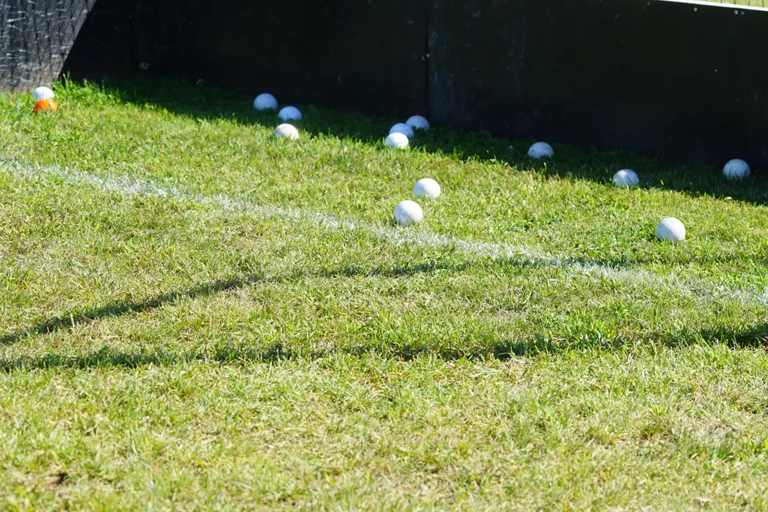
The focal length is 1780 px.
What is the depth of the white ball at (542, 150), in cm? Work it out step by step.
Opposite edges: (527, 153), (553, 150)
Physical span ≈ 22.4 cm
Apparent span = sqrt((553 - 527)^2 + (153 - 150)^2) = 26 px
Depth = focal length * physical span / apparent span = 1780 * 22.4 / 26 = 1533.5 cm
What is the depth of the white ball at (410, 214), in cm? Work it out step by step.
Opposite edges: (393, 213), (423, 213)
Physical span ≈ 20.1 cm
Apparent span = 423 - 393 = 30 px
Depth = focal length * physical span / apparent span = 1780 * 20.1 / 30 = 1192.6 cm
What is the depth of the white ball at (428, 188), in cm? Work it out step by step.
Opposite edges: (413, 188), (440, 188)
Physical span ≈ 20.4 cm
Apparent span = 440 - 413 = 27 px
Depth = focal length * physical span / apparent span = 1780 * 20.4 / 27 = 1344.9 cm
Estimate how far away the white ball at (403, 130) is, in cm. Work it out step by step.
Opposite edges: (389, 129), (414, 134)
Physical span ≈ 23.0 cm
Apparent span = sqrt((414 - 389)^2 + (134 - 129)^2) = 25 px
Depth = focal length * physical span / apparent span = 1780 * 23.0 / 25 = 1637.6 cm
